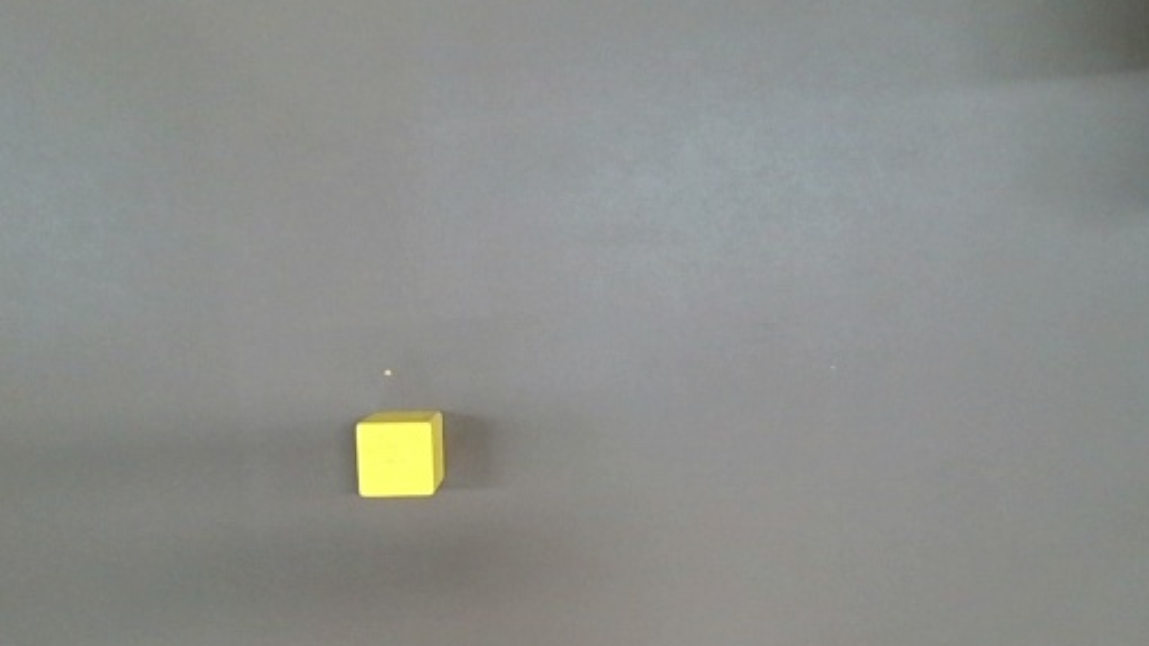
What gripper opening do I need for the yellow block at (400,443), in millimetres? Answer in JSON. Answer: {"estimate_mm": 55}
